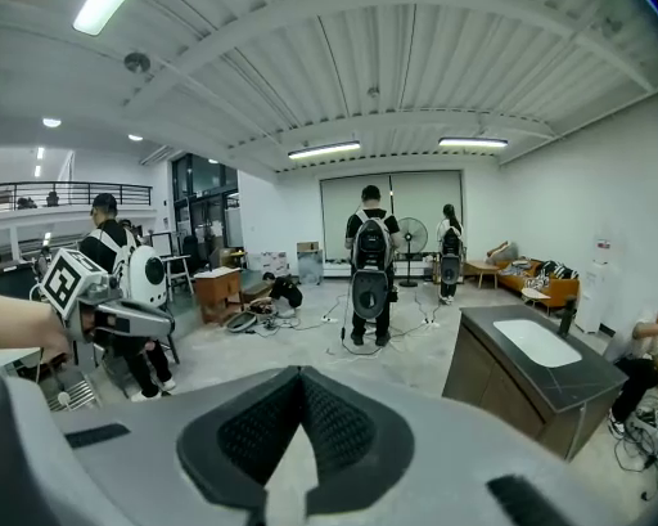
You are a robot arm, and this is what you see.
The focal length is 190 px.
> Camera-wise, point (176, 313) or point (374, 188), which is closer?
point (374, 188)
> Given point (168, 376) and point (332, 229), return the one farther from the camera.
point (332, 229)
> Is point (323, 336) nearer than 3 m to the camera or not?
yes
